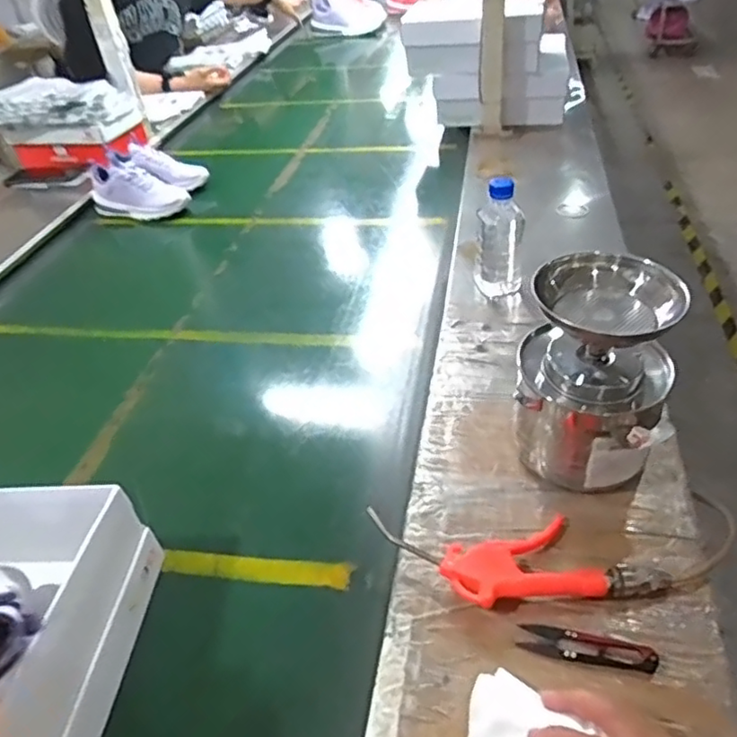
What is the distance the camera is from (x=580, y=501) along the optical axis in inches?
23.03

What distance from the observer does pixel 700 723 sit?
1.448ft

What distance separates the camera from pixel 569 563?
0.548 metres

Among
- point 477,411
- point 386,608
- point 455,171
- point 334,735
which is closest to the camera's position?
point 334,735

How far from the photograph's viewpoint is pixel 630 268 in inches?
21.75

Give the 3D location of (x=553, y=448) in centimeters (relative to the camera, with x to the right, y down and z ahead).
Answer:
(17.7, 7.6, 57.6)

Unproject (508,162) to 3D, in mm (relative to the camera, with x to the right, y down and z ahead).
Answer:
(310, -454, 1314)

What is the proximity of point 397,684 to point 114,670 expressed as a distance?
0.234m

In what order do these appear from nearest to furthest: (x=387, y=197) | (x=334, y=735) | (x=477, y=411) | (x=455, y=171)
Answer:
1. (x=334, y=735)
2. (x=477, y=411)
3. (x=387, y=197)
4. (x=455, y=171)

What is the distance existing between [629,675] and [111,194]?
4.053 feet

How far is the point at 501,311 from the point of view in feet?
2.805

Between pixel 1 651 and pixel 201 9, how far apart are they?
2.499 metres

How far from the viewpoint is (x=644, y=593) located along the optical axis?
0.505 metres

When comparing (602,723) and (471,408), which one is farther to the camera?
(471,408)

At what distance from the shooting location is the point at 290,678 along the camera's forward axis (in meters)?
0.516

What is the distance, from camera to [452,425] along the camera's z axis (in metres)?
0.682

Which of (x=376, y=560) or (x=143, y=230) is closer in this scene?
(x=376, y=560)

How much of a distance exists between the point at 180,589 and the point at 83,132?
1.196m

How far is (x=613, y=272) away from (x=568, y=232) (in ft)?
2.147

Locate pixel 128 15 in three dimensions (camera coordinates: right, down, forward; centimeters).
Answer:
(-74.0, -109.3, 187.5)

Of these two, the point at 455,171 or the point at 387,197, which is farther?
the point at 455,171

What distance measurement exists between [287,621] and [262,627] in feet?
0.075

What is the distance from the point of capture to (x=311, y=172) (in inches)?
53.66
